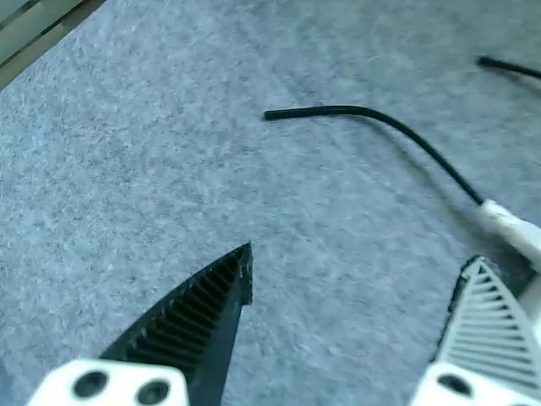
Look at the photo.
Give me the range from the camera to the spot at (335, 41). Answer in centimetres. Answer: 21.5 cm.
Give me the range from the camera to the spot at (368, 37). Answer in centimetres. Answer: 21.4 cm.
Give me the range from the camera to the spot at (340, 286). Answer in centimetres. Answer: 18.7 cm.
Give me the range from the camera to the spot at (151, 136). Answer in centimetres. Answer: 21.5 cm.
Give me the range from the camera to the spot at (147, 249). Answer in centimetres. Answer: 20.2 cm.
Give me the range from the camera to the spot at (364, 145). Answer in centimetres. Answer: 20.1 cm.
